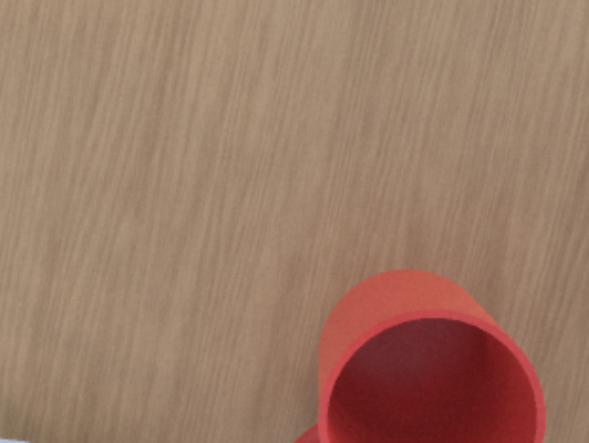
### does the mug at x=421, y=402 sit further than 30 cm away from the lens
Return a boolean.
True

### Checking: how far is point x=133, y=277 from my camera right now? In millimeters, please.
Point x=133, y=277 sits about 477 mm away.

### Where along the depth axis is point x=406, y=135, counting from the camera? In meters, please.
Estimated at 0.470 m.

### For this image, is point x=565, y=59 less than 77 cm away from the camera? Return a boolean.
True

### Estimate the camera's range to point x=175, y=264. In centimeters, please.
I'd say 47.7 cm.

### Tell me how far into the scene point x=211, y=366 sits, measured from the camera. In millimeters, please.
It's 480 mm away.

